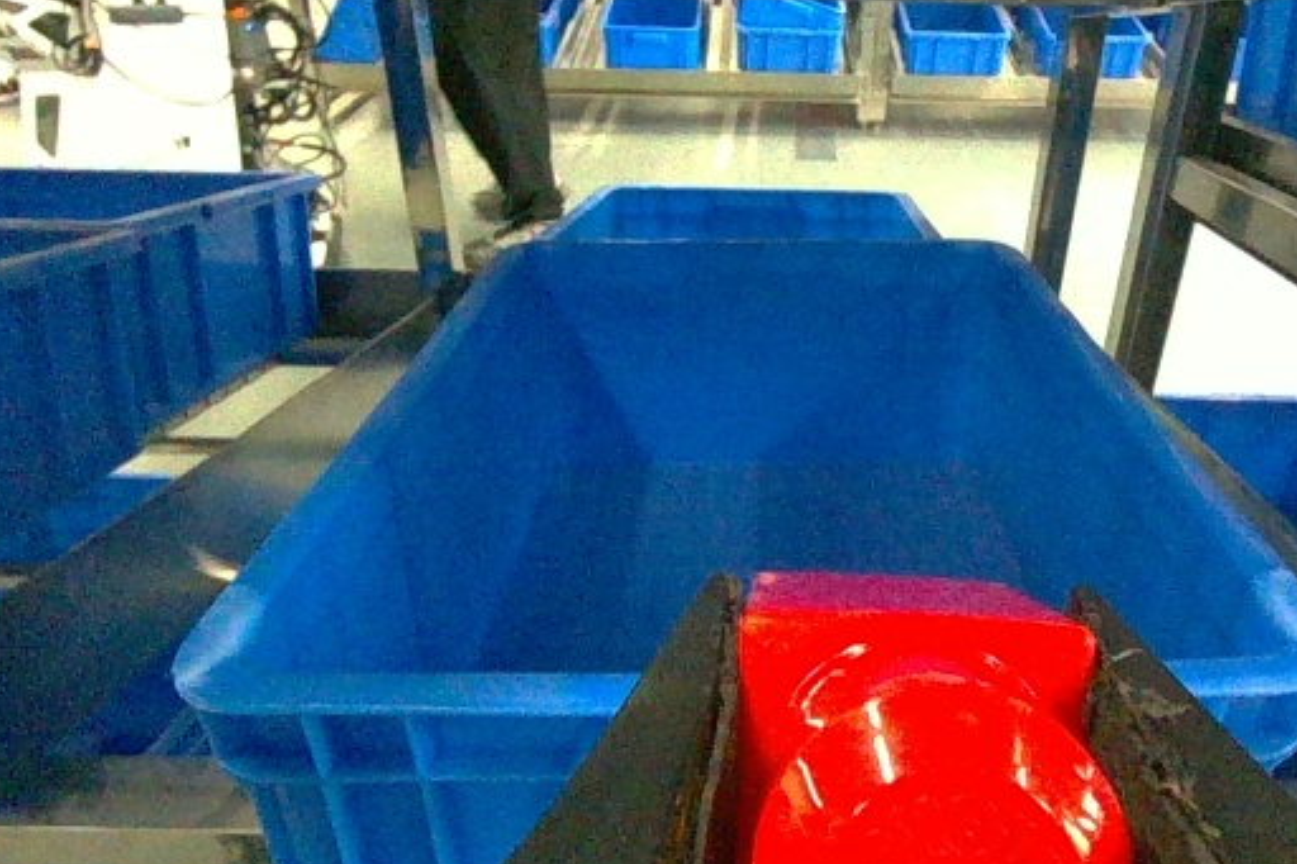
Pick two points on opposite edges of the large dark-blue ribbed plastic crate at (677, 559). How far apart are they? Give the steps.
Actual size ≈ 34.4 cm
Edges: (177, 681), (1179, 438)
Size in the image = √((1179 − 177)² + (681 − 438)²) = 1031 px
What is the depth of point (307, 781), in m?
0.261
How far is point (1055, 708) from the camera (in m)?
0.084
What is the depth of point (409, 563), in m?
0.410
